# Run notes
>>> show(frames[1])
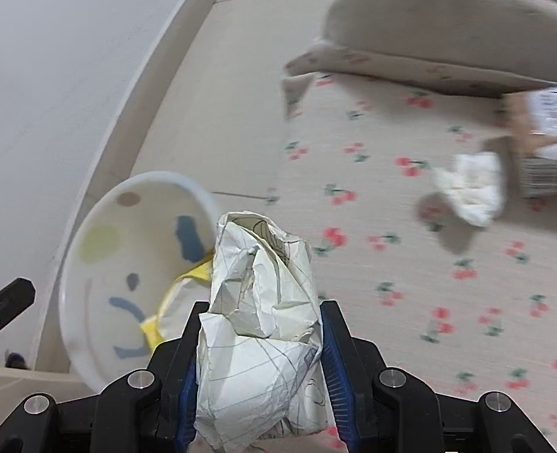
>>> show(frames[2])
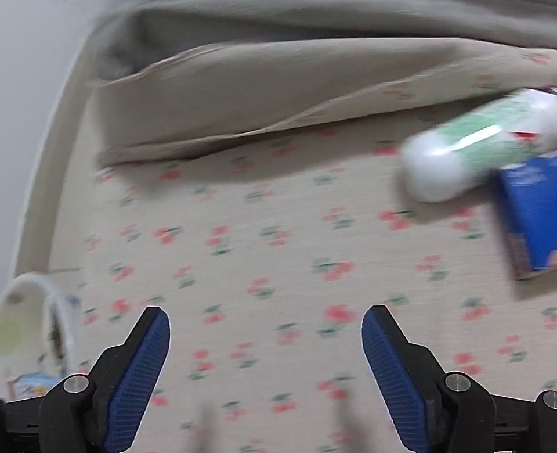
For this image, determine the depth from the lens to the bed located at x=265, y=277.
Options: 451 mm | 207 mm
207 mm
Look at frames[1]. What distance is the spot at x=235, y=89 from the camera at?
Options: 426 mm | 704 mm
704 mm
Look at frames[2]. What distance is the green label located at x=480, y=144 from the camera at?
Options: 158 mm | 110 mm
158 mm
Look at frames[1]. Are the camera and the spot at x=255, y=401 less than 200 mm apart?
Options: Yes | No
Yes
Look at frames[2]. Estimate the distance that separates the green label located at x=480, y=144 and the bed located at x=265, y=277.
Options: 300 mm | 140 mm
140 mm
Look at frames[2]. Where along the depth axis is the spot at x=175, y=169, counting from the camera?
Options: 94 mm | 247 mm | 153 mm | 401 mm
247 mm
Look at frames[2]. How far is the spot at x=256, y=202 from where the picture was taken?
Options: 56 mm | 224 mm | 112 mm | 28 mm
224 mm
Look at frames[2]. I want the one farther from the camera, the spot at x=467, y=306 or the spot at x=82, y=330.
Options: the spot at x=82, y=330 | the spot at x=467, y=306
the spot at x=82, y=330
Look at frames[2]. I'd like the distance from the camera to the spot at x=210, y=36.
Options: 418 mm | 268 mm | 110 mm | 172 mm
172 mm
